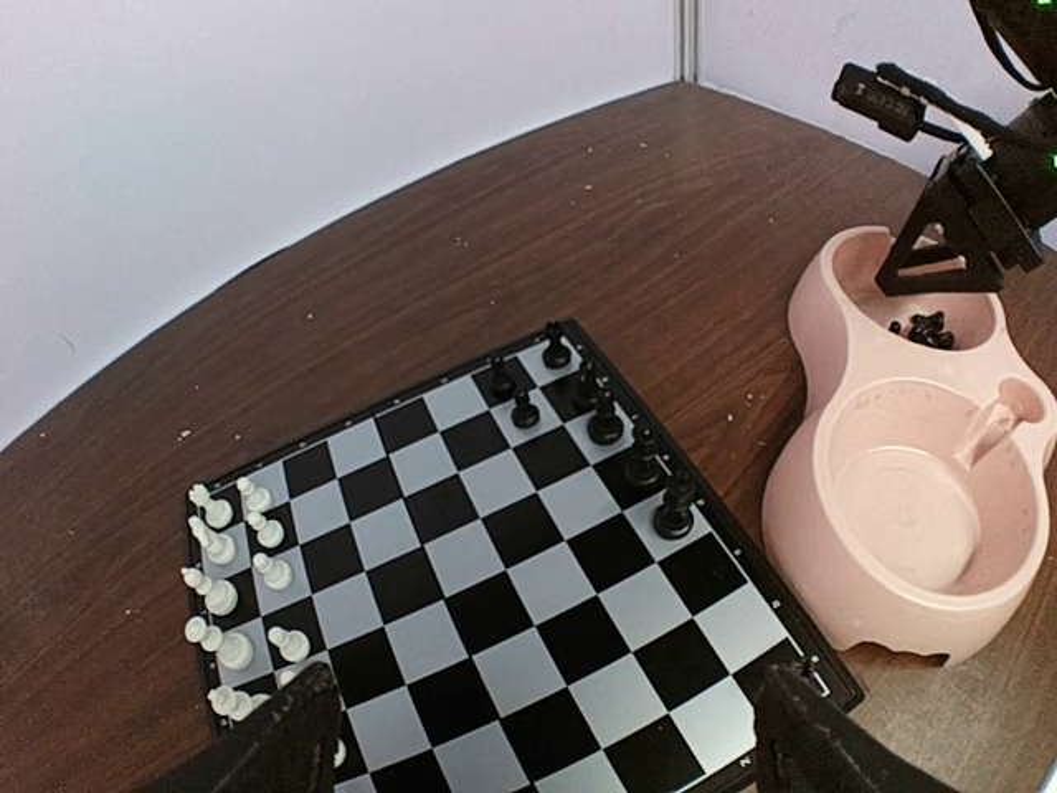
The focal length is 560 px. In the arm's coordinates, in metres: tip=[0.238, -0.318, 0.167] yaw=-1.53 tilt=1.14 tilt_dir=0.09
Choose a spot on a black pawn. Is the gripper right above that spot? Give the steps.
Black pawn: at (526, 413)
Spot straight below the gripper: (581, 764)
Offset right in the picture ≈ -0.026 m
Offset up in the picture ≈ 0.179 m
Picture right, in the arm's axes = (cos(yaw), sin(yaw)) = (cos(-1.53), sin(-1.53)) = (0.041, -0.999)
Picture up, in the arm's axes = (-sin(yaw), cos(yaw)) = (0.999, 0.041)
Move = offset right × picture right + offset up × picture up = -0.026 × (0.041, -0.999) + 0.179 × (0.999, 0.041) = (0.178, 0.033) m
Goal = tip + move = (0.238, -0.318) + (0.178, 0.033) = (0.416, -0.285) m
Length of the move = √(0.178² + 0.033²) = 0.181 m
Lined up (within 0.02 m)? 0.181 ≥ 0.02, so no
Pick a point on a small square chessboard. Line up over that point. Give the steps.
Small square chessboard: at (492, 598)
Spot straight below the gripper: (581, 764)
Offset right in the picture ≈ -0.039 m
Offset up in the picture ≈ 0.076 m
Picture right, in the arm's axes = (cos(yaw), sin(yaw)) = (cos(-1.53), sin(-1.53)) = (0.041, -0.999)
Picture up, in the arm's axes = (-sin(yaw), cos(yaw)) = (0.999, 0.041)
Move = offset right × picture right + offset up × picture up = -0.039 × (0.041, -0.999) + 0.076 × (0.999, 0.041) = (0.074, 0.042) m
Goal = tip + move = (0.238, -0.318) + (0.074, 0.042) = (0.312, -0.276) m
Length of the move = √(0.074² + 0.042²) = 0.085 m
Lined up to begin with (within 0.02 m)? 0.085 ≥ 0.02, so no
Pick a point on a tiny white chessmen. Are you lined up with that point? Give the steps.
Tiny white chessmen: at (218, 511)
Spot straight below the gripper: (581, 764)
Offset right in the picture ≈ -0.204 m
Offset up in the picture ≈ 0.119 m
Picture right, in the arm's axes = (cos(yaw), sin(yaw)) = (cos(-1.53), sin(-1.53)) = (0.041, -0.999)
Picture up, in the arm's axes = (-sin(yaw), cos(yaw)) = (0.999, 0.041)
Move = offset right × picture right + offset up × picture up = -0.204 × (0.041, -0.999) + 0.119 × (0.999, 0.041) = (0.111, 0.209) m
Goal = tip + move = (0.238, -0.318) + (0.111, 0.209) = (0.349, -0.109) m
Length of the move = √(0.111² + 0.209²) = 0.237 m
Lined up (within 0.02 m)? 0.237 ≥ 0.02, so no
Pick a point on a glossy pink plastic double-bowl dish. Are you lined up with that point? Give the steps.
Glossy pink plastic double-bowl dish: at (909, 511)
Spot straight below the gripper: (581, 764)
Offset right in the picture ≈ 0.180 m
Offset up in the picture ≈ 0.106 m
Picture right, in the arm's axes = (cos(yaw), sin(yaw)) = (cos(-1.53), sin(-1.53)) = (0.041, -0.999)
Picture up, in the arm's axes = (-sin(yaw), cos(yaw)) = (0.999, 0.041)
Move = offset right × picture right + offset up × picture up = 0.180 × (0.041, -0.999) + 0.106 × (0.999, 0.041) = (0.113, -0.175) m
Goal = tip + move = (0.238, -0.318) + (0.113, -0.175) = (0.351, -0.493) m
Length of the move = √(0.113² + (-0.175)²) = 0.208 m
Lined up (within 0.02 m)? 0.208 ≥ 0.02, so no
